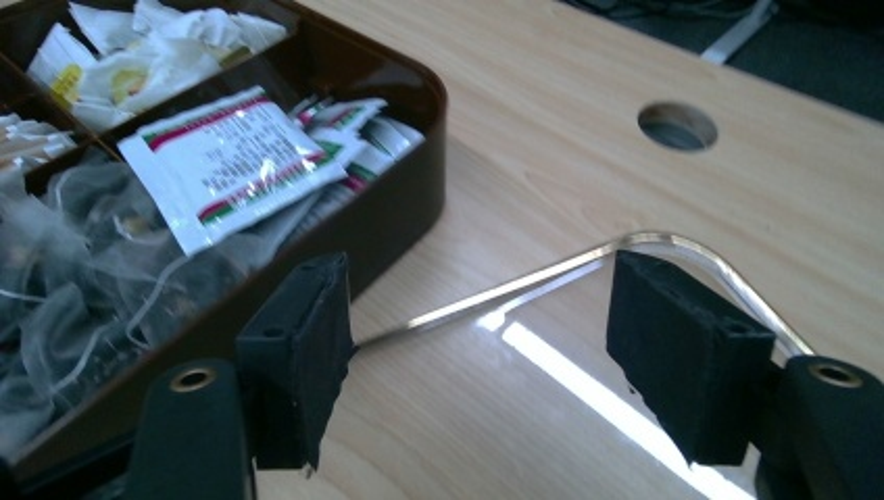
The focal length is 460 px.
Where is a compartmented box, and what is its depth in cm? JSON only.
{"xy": [326, 61], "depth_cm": 26.6}
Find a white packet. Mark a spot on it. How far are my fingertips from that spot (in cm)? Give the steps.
Where the fingertips would meet: pixel (477, 276), depth ≈ 11.2 cm
White packet: pixel (226, 161), depth ≈ 18.9 cm
Ahead = object depth − fingertip depth = 18.9 − 11.2 = 7.7 cm
Right of the fingertips ≈ -9.9 cm
Down from the fingertips ≈ -4.4 cm
Total distance = √(ahead² + right² + down²) = √(7.7² + (-9.9)² + (-4.4)²) = 13.3 cm
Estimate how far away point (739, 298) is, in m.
0.22
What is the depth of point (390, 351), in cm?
20.3
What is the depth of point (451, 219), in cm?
24.6
